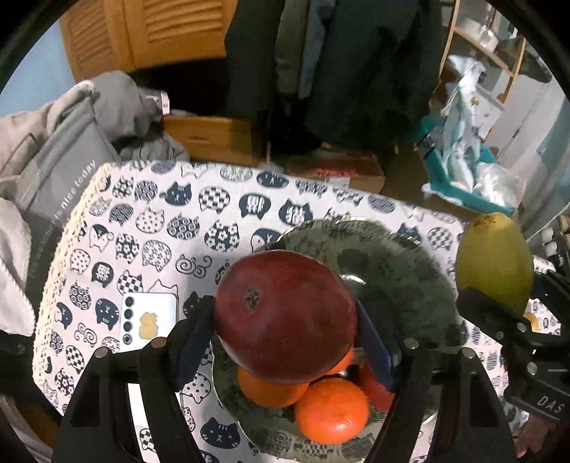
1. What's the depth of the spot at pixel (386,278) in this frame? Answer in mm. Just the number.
236
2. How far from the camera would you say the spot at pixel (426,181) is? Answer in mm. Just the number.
405
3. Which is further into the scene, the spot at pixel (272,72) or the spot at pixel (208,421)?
spot at pixel (272,72)
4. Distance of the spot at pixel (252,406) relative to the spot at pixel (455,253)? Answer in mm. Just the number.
309
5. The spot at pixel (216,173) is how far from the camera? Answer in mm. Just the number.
268
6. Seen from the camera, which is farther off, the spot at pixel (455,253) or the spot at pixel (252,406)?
spot at pixel (455,253)
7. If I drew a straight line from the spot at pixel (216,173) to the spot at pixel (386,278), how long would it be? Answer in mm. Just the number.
250
